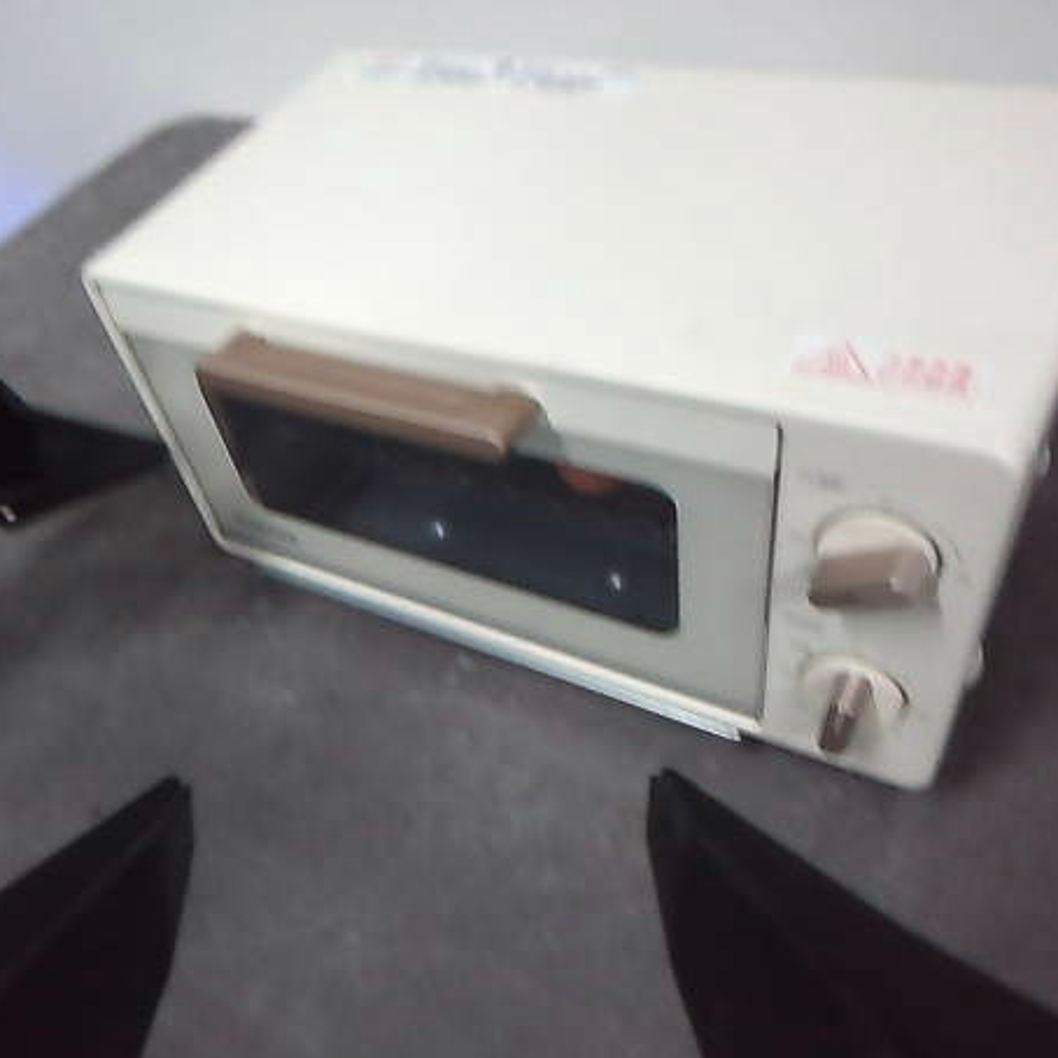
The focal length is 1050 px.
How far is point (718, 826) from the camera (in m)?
0.105
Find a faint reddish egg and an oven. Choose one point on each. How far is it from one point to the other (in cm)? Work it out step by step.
Faint reddish egg: at (586, 483), depth ≈ 38.4 cm
Oven: at (586, 234), depth ≈ 38.5 cm
Difference across the image ≈ 9.1 cm
Depth difference = 38.5 − 38.4 = 0.1 cm
Total distance = √(difference across the image² + depth difference²) = √(9.1² + 0.1²) = 9.1 cm
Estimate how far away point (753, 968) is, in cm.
9.1
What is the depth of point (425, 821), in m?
0.463
